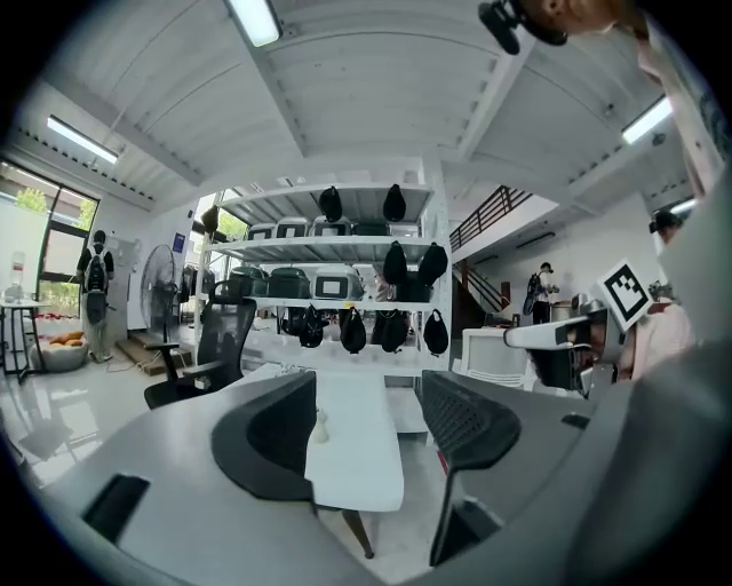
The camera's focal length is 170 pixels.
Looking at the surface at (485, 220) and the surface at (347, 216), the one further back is the surface at (485, 220).
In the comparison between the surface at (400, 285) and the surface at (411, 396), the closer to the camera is the surface at (400, 285).
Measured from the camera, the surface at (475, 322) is 4.22 meters away.
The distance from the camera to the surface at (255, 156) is 1.72 meters.
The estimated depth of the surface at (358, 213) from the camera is 1.52 meters.
